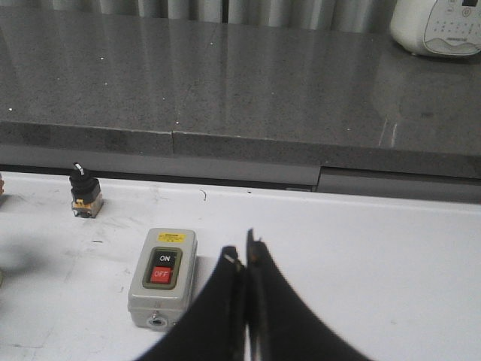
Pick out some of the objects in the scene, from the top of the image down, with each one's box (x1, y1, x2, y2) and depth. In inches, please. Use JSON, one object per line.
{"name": "white rice cooker", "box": [390, 0, 481, 57], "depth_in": 31.2}
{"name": "gray switch box", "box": [128, 228, 197, 331], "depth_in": 14.2}

